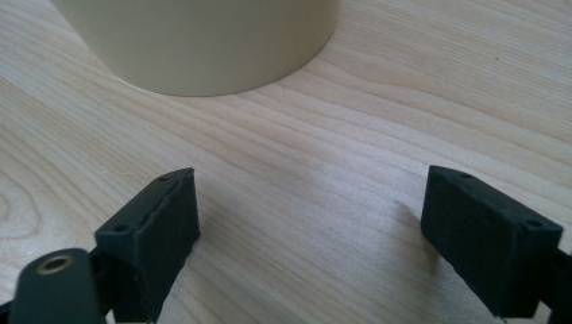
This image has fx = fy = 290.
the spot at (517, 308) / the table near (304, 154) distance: 7.6 centimeters
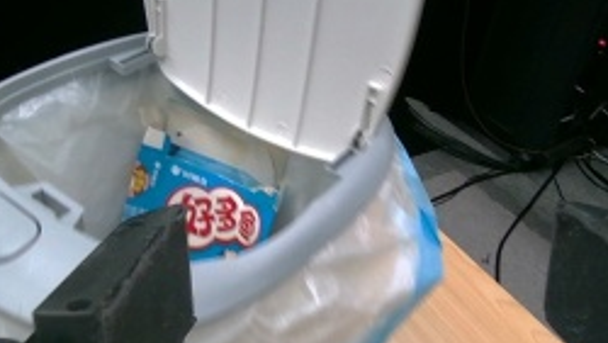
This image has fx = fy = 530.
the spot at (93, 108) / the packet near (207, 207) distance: 9.3 centimeters
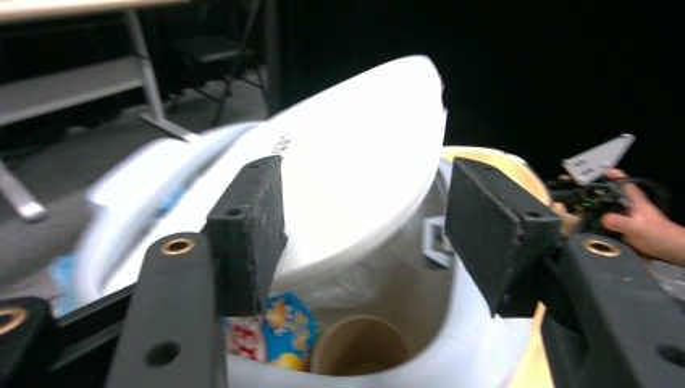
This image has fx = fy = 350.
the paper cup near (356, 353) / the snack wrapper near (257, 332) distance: 9.3 centimeters
